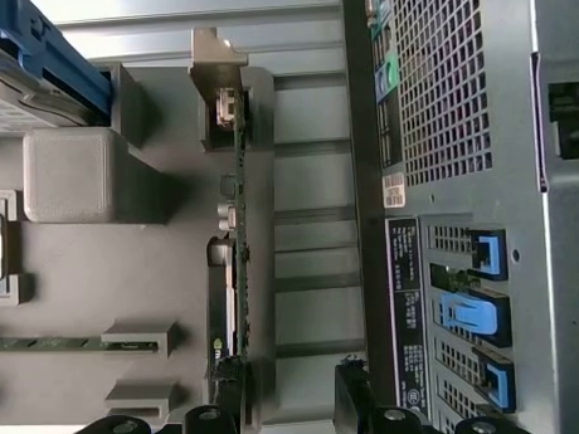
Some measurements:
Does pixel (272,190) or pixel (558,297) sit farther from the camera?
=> Pixel (272,190)
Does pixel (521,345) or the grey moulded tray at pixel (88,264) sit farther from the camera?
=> The grey moulded tray at pixel (88,264)
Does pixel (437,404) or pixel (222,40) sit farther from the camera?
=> Pixel (437,404)
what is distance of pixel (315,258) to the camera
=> 29.6 cm
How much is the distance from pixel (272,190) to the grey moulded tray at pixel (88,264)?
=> 11.5 cm
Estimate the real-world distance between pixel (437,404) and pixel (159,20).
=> 27.1 cm
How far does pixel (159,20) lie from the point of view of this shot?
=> 29.1 cm
